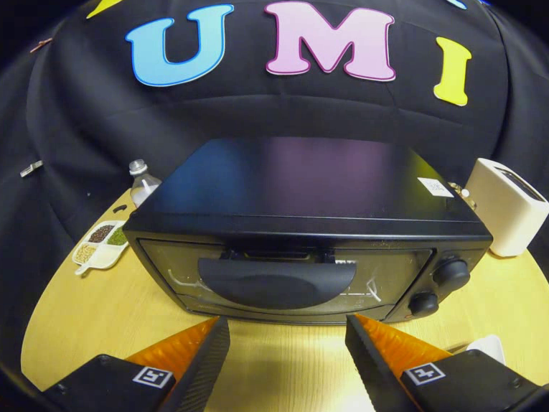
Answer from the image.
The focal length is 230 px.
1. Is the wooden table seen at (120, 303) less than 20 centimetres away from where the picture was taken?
No
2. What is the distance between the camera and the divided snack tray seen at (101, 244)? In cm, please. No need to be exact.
About 40 centimetres.
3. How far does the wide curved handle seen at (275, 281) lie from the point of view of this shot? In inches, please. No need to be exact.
Somewhere near 5 inches.
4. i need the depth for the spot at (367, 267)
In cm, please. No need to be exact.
About 15 centimetres.
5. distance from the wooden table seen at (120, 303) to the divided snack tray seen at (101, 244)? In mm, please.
Around 187 millimetres.
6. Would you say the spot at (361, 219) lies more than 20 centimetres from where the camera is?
No
